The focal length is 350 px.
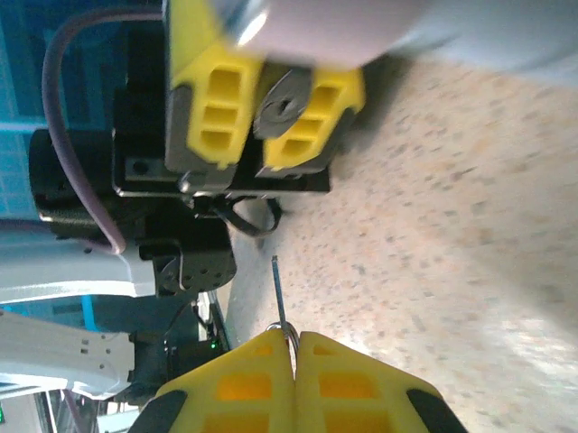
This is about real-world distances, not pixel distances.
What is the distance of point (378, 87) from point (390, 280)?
79 mm

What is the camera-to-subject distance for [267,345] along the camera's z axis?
8.2 centimetres

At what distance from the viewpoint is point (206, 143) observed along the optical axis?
0.393 feet

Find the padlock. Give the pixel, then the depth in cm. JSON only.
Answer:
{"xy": [284, 102], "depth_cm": 10.3}

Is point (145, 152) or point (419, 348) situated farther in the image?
point (145, 152)

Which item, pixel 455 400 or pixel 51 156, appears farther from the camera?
pixel 51 156

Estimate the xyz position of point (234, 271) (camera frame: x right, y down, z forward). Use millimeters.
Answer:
(-45, 41, 283)

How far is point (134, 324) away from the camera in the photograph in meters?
0.768

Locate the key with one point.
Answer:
[277, 287]

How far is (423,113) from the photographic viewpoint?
121 millimetres

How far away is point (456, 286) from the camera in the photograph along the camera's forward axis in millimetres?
111

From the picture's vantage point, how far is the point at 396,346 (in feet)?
0.463

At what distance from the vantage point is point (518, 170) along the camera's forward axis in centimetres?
9.0

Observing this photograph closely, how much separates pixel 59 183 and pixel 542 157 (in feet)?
0.730

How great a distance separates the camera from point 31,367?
0.332m

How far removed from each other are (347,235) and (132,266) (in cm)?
16.2

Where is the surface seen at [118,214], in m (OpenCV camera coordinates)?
(-0.101, -0.003, 0.208)

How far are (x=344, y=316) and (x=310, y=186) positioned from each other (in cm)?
6.9

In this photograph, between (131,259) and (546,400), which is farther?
(131,259)
